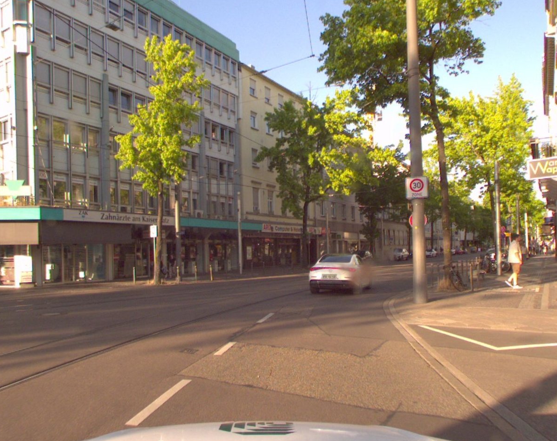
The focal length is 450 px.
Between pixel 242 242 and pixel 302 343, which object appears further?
pixel 242 242

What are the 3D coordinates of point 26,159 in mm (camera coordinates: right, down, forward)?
(-13367, -3178, 23246)

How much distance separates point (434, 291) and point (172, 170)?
14.9 m

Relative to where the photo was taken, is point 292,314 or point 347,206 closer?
point 292,314

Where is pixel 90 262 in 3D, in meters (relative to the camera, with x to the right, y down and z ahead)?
(-11.40, 2.52, 26.36)

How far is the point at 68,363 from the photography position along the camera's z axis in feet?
20.1

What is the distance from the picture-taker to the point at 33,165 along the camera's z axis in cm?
2306

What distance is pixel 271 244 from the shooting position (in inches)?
2001

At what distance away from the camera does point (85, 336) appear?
833 centimetres

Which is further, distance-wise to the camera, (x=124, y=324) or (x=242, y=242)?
(x=242, y=242)

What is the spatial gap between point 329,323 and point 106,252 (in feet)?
67.6

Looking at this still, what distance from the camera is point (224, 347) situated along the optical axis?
729cm

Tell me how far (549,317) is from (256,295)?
8.87 meters

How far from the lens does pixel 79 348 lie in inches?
282

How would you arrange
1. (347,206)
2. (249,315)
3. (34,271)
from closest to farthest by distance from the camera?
1. (249,315)
2. (34,271)
3. (347,206)

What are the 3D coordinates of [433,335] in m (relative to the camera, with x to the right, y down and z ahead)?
(2.77, 2.08, 8.30)

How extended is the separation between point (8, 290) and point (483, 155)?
104 ft

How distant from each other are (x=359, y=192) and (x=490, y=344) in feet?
155

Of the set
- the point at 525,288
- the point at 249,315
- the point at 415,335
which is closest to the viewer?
the point at 415,335

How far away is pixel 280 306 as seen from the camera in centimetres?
1278

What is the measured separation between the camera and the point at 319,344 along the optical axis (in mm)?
7442

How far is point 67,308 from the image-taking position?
526 inches

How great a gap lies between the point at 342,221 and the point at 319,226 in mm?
6835
